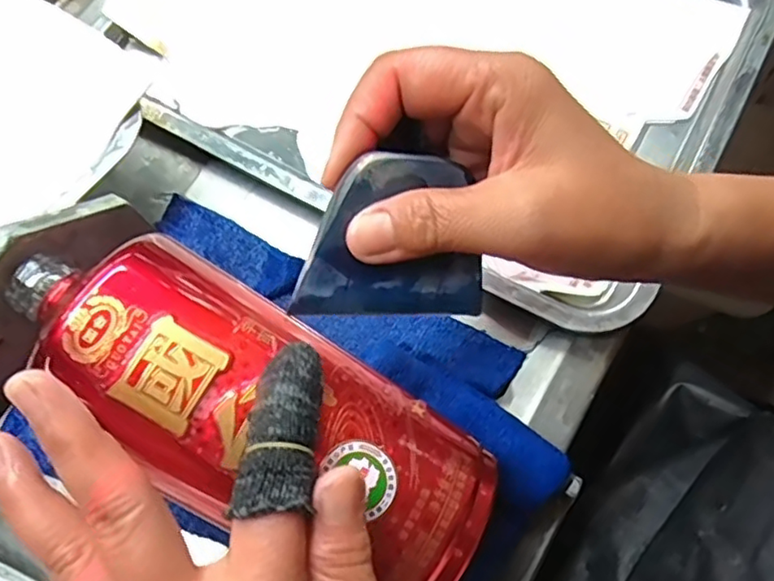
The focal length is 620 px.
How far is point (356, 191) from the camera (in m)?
0.218
